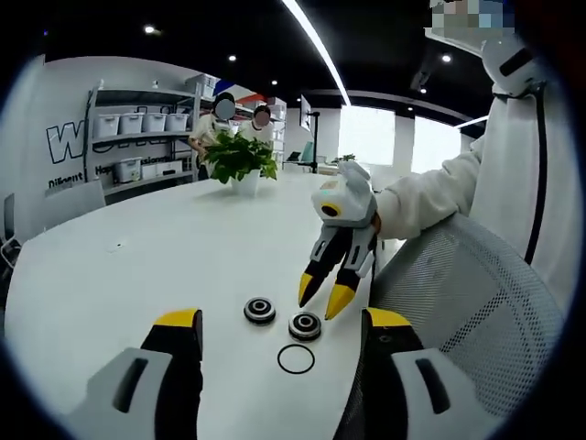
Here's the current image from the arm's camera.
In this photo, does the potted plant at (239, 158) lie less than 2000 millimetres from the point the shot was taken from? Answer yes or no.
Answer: Yes.
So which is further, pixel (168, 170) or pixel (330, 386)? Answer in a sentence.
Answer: Pixel (168, 170) is further away.
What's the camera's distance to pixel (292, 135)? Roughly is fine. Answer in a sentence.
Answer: The depth is 5628 millimetres.
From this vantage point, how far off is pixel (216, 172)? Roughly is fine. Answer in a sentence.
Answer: That's 855 millimetres.
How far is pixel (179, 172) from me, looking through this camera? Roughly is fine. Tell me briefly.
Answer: Roughly 2170 millimetres.
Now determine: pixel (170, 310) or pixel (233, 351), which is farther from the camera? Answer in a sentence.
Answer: My answer is pixel (170, 310).
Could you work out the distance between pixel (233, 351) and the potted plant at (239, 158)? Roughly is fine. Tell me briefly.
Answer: Straight line: 802 millimetres.
